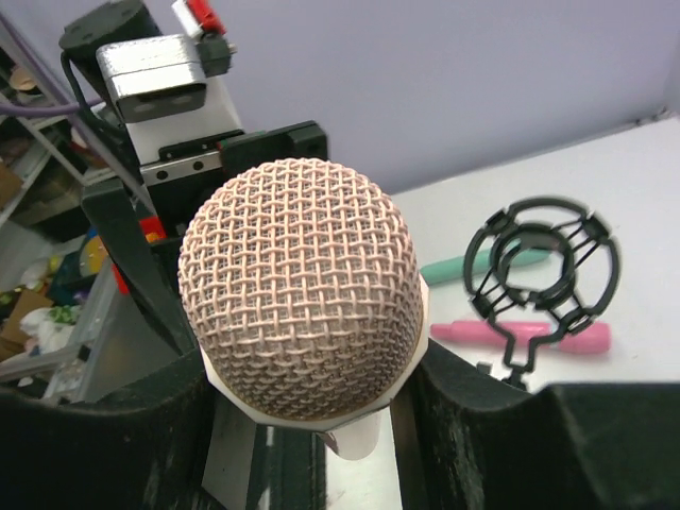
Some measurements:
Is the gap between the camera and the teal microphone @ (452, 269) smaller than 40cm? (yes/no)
no
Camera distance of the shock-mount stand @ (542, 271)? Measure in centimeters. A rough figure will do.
approximately 66cm
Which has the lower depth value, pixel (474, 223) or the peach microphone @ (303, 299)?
the peach microphone @ (303, 299)
